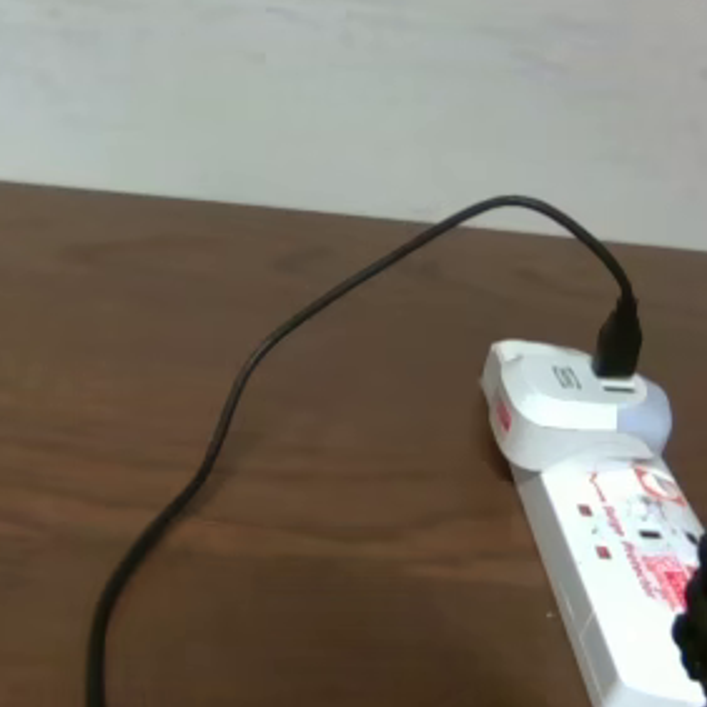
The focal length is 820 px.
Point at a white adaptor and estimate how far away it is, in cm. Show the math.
Location: (580, 422)
Edge pixels: (543, 560), (687, 508)
Size in pixels = √((687 - 543)² + (560 - 508)²) = 153 px
True size ≈ 6.2 cm
Distance = focal length × true size / size in pixels = 820 × 6.2 / 153 = 33.2 cm
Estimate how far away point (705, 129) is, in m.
0.577
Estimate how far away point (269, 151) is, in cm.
59.9
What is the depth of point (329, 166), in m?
0.604
